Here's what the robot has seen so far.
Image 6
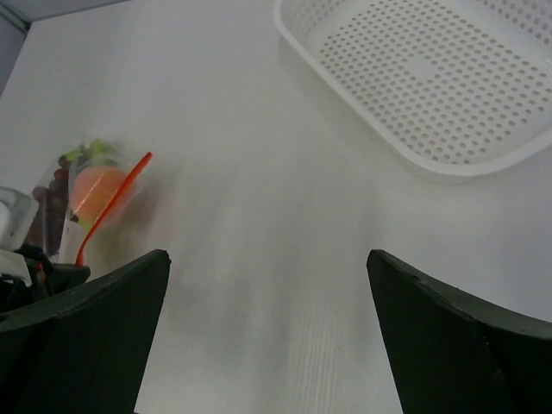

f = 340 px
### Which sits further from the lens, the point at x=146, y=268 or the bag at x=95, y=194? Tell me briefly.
The bag at x=95, y=194 sits farther back.

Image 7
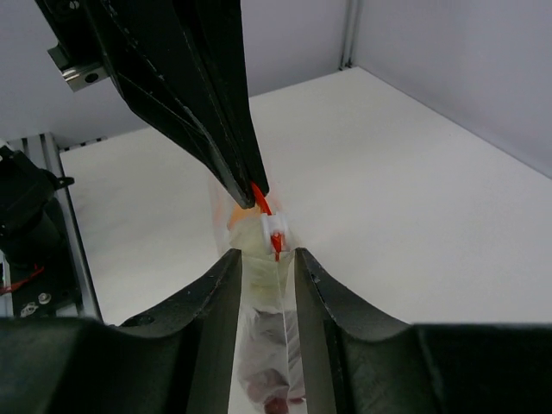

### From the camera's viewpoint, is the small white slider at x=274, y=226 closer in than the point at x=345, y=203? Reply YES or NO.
YES

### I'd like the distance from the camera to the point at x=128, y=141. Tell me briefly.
Estimated at 632 millimetres.

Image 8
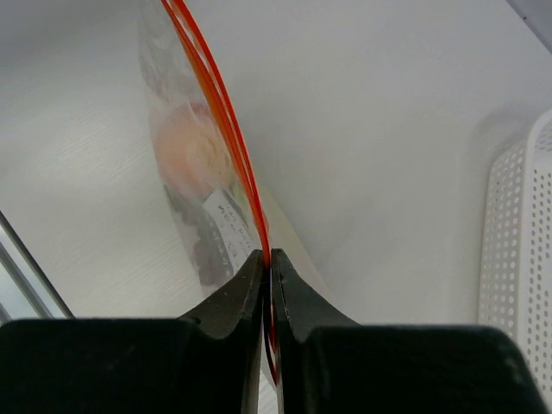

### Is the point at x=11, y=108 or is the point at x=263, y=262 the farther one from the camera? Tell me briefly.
It's the point at x=11, y=108.

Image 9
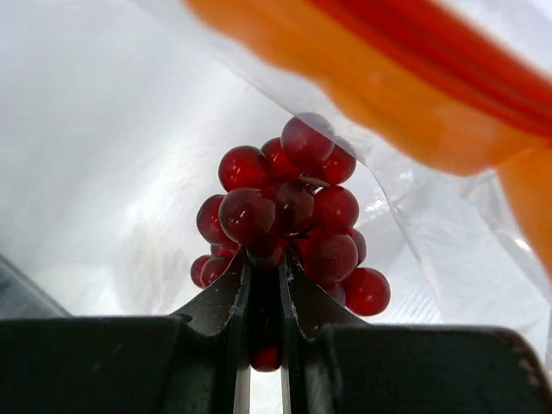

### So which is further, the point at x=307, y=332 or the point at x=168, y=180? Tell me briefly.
The point at x=168, y=180, by depth.

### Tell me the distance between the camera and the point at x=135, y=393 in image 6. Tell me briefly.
Approximately 115 millimetres.

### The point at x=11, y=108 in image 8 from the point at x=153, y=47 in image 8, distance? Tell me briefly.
About 165 millimetres, straight-line.

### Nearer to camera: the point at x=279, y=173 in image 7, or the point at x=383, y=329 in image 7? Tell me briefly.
Should be the point at x=383, y=329 in image 7.

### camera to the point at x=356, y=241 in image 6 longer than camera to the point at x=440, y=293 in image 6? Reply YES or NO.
YES

